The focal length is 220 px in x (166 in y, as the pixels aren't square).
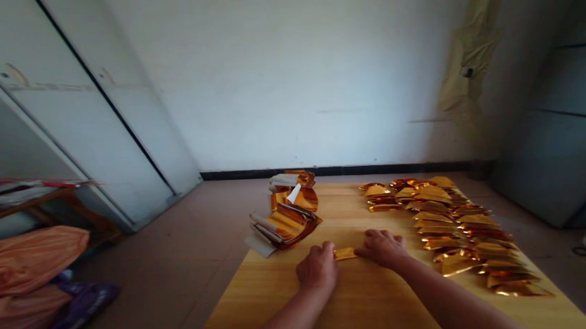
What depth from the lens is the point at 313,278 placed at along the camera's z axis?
1.189ft

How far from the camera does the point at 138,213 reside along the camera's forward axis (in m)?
1.587

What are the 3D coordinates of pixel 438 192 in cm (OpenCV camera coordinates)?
(43.2, 11.2, 59.1)

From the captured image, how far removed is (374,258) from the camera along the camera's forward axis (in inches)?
14.93

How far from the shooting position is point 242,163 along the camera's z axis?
2.077 meters

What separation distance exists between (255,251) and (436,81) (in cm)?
171.9

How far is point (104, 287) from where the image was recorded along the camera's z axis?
104.7cm

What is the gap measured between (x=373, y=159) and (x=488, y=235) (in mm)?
1466

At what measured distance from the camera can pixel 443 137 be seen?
161.4 cm

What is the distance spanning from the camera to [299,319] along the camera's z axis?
0.951 feet

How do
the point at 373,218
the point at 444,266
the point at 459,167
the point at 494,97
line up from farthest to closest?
the point at 459,167, the point at 494,97, the point at 373,218, the point at 444,266

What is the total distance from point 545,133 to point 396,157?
0.920 meters

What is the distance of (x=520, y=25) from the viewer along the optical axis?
109.6 centimetres

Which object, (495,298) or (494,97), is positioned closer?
(495,298)

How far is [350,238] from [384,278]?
135mm

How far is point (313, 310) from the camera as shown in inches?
11.99

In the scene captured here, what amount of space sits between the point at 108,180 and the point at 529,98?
2454mm

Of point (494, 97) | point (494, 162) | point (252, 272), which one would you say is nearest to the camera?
point (252, 272)

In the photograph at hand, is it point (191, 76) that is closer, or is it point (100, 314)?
point (100, 314)

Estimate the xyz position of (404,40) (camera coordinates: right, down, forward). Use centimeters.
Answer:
(71.9, -104.3, 140.5)

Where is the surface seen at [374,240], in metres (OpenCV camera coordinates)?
(0.167, 0.210, 0.418)

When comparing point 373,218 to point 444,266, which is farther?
point 373,218

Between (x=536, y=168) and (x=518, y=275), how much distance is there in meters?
1.260
